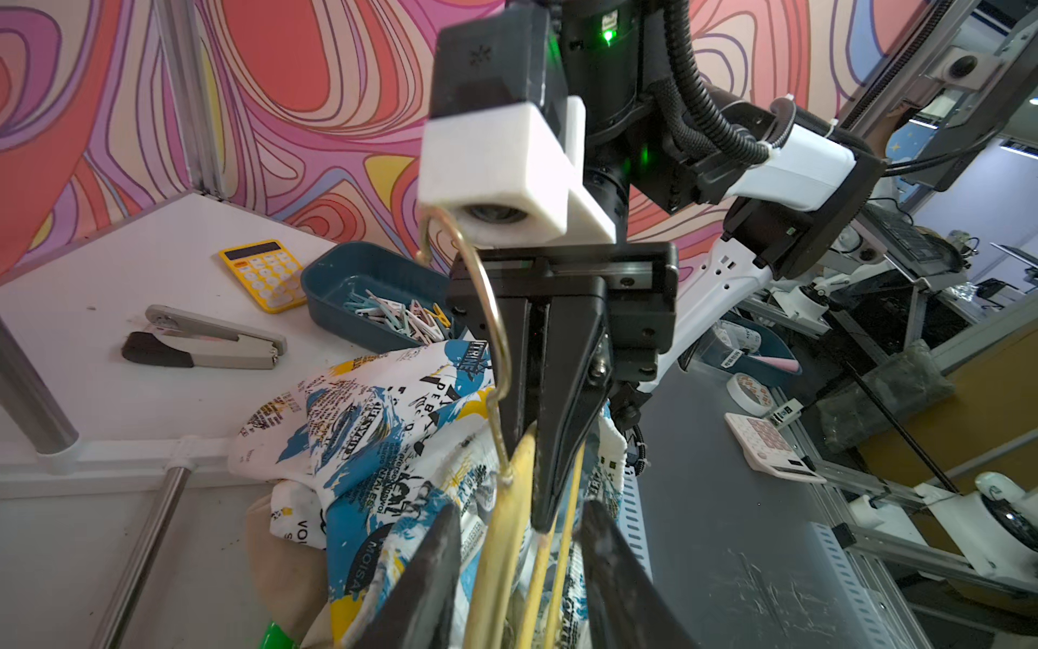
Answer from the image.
1. For this photo, is the grey stapler or the yellow calculator closer to the camera?
For the grey stapler versus the yellow calculator, closer to the camera is the grey stapler.
2. How wide should I open the fingers to get around the yellow calculator, in m? No need to be exact.
The real width of the yellow calculator is roughly 0.09 m.
3. For a 0.03 m opening, is the grey stapler narrow enough?
no
4. the depth at the dark blue bin @ (358, 266), in m? No need to be exact.
The camera depth at the dark blue bin @ (358, 266) is 0.63 m.
